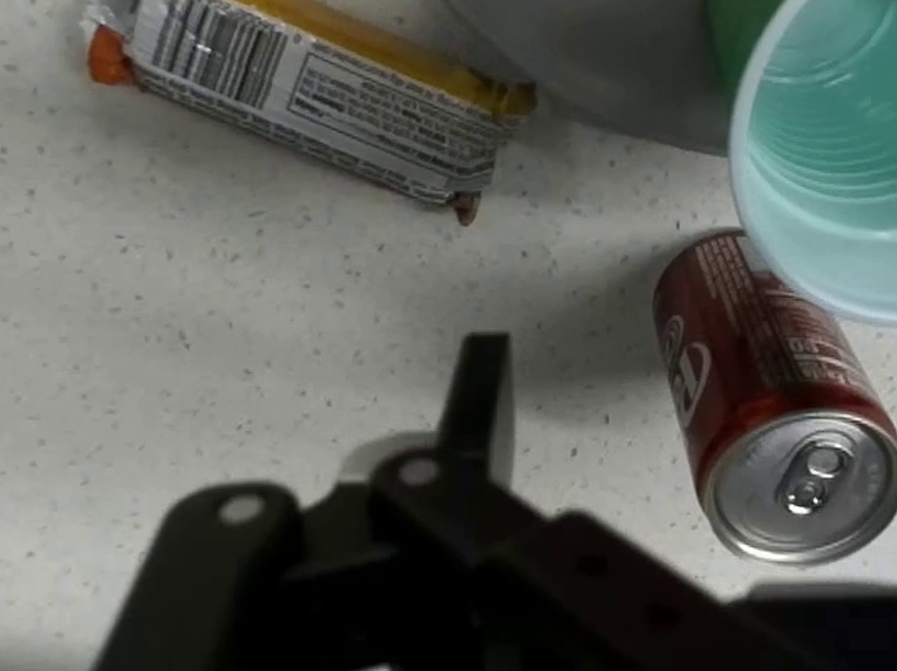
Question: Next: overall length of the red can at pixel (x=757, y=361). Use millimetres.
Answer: 110 mm

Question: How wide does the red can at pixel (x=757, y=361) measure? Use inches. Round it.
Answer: 2 in

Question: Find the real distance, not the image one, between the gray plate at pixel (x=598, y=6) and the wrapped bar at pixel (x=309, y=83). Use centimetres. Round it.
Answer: 9 cm

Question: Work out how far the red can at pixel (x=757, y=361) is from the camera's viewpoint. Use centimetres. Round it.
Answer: 27 cm

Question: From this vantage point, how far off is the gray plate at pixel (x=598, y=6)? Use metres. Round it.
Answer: 0.30 m

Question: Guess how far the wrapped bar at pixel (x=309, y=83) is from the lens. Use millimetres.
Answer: 283 mm

